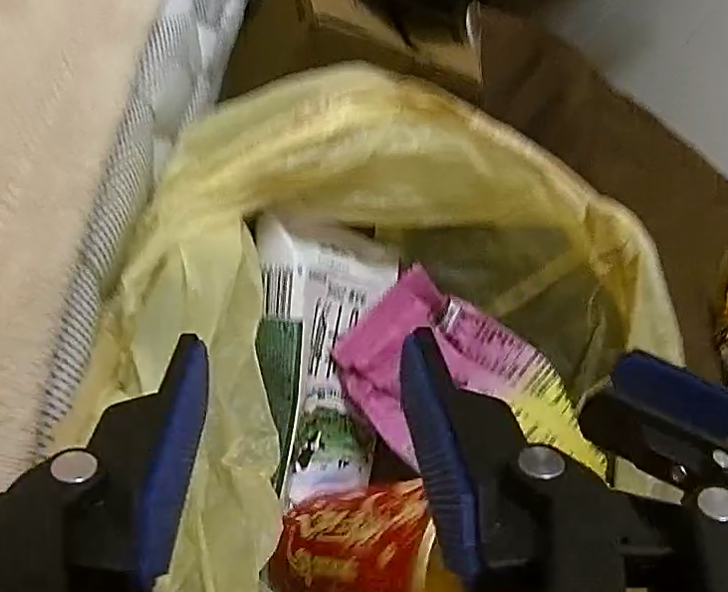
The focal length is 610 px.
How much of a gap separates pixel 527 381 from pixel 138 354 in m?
0.15

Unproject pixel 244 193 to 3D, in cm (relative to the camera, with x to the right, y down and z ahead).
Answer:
(-3.9, -3.3, 19.5)

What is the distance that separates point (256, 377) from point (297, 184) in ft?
0.23

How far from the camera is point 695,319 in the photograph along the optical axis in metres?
0.32

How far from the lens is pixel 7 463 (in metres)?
0.11

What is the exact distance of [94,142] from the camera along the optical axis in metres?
0.16

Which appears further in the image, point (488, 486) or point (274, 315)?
point (274, 315)

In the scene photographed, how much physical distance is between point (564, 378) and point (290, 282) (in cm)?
13.3

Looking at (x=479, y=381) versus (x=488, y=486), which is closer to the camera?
(x=488, y=486)

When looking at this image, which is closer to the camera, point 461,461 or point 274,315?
point 461,461

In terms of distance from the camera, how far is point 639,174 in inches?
14.28

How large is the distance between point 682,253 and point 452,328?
0.20m

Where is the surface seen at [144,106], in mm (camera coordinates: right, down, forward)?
(-77, -66, 197)

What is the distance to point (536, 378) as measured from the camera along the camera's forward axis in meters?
0.24

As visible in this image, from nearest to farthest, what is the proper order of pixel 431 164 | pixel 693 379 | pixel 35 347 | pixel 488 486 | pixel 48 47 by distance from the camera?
pixel 488 486, pixel 35 347, pixel 48 47, pixel 693 379, pixel 431 164

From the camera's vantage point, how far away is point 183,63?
0.745 feet

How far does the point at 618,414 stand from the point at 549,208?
93 millimetres

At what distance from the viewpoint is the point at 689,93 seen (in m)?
1.08

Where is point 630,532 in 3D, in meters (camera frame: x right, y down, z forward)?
(0.036, 0.033, 0.073)

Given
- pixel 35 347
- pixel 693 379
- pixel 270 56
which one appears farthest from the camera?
pixel 270 56

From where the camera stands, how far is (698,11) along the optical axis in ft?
3.51

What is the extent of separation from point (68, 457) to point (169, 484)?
16 millimetres

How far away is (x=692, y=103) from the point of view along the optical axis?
107.1cm
